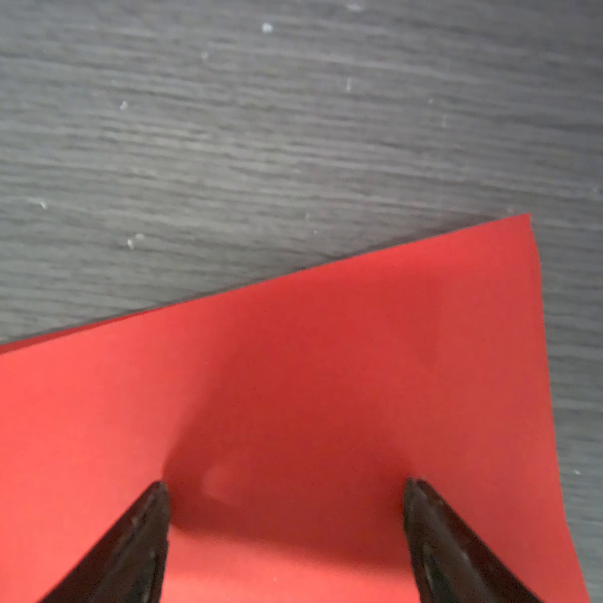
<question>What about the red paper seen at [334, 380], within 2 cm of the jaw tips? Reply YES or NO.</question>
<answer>NO</answer>
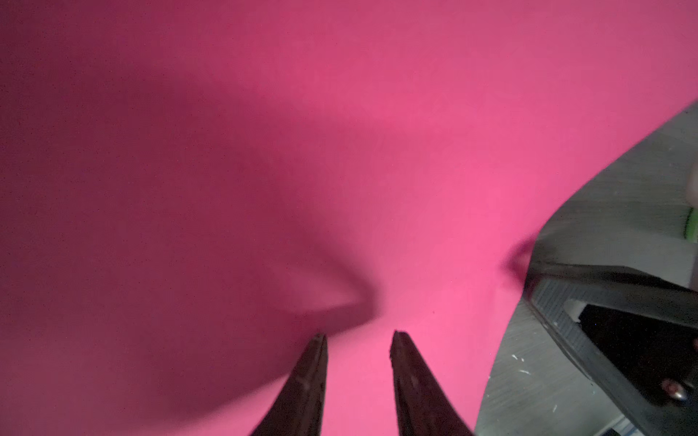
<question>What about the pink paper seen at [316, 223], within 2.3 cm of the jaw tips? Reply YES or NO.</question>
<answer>NO</answer>
